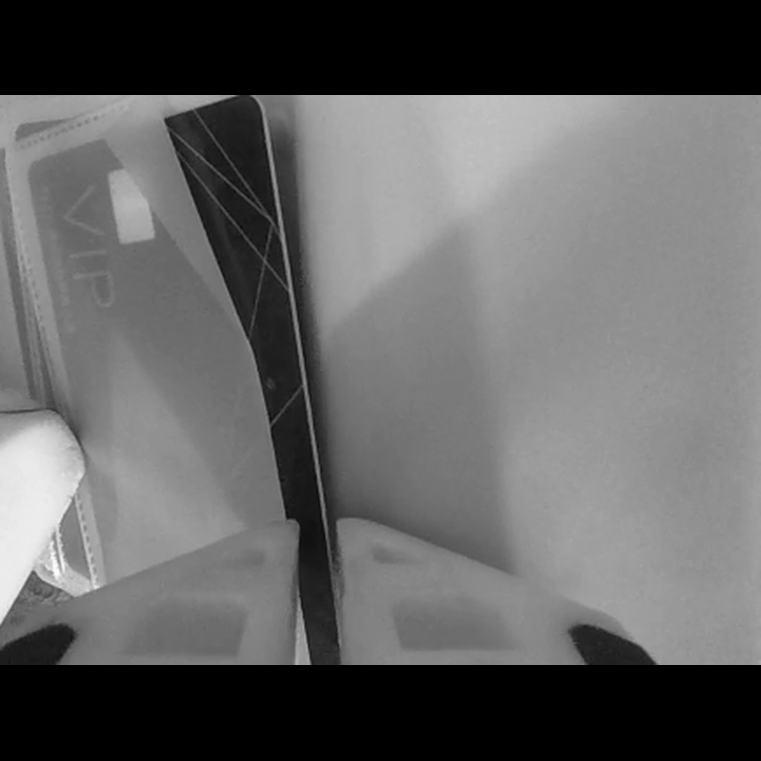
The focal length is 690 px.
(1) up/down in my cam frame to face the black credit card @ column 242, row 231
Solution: Up
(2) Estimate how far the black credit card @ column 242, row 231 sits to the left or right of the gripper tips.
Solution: Left: 0.4 inches
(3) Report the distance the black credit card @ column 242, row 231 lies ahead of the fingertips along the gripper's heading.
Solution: 0.8 inches
